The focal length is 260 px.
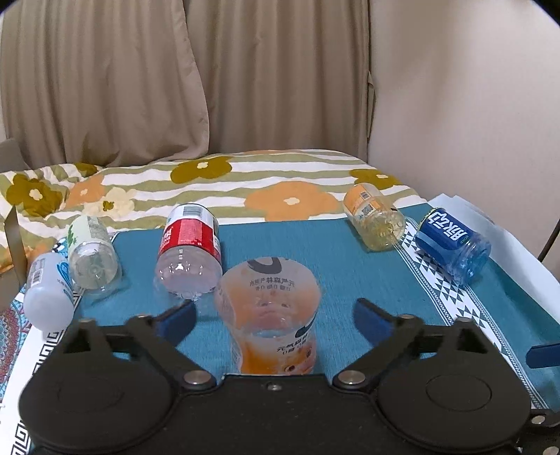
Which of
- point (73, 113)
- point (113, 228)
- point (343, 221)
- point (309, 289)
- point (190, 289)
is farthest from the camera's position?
point (73, 113)

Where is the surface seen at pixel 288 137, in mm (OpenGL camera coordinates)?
(74, 580, -1347)

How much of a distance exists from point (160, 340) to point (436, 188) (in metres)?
1.046

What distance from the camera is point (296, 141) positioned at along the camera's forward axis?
136.4 centimetres

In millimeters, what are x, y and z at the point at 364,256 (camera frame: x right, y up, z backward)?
(108, -16, -301)

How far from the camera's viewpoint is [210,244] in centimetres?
24.3

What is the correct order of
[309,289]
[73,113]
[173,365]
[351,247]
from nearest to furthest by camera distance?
[173,365] < [309,289] < [351,247] < [73,113]

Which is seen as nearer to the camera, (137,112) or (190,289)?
(190,289)

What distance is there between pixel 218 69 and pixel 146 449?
141.1 centimetres

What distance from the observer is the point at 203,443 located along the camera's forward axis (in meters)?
0.039

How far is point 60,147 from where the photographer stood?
1.081 metres

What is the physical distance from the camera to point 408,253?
0.303 meters

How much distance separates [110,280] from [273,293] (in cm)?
22.1

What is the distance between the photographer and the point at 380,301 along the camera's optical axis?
24.3cm

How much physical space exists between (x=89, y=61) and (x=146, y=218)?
108.2 cm

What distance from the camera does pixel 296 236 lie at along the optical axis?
33.4cm

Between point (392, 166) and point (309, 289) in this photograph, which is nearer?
point (309, 289)

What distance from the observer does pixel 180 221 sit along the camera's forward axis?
0.834 feet

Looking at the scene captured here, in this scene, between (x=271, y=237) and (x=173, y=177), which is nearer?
(x=271, y=237)

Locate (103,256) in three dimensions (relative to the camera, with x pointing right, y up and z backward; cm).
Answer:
(-18.7, -1.5, -24.0)

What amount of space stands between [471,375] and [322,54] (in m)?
1.456

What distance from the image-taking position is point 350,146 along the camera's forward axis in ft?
4.434

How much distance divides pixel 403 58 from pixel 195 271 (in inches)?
46.35
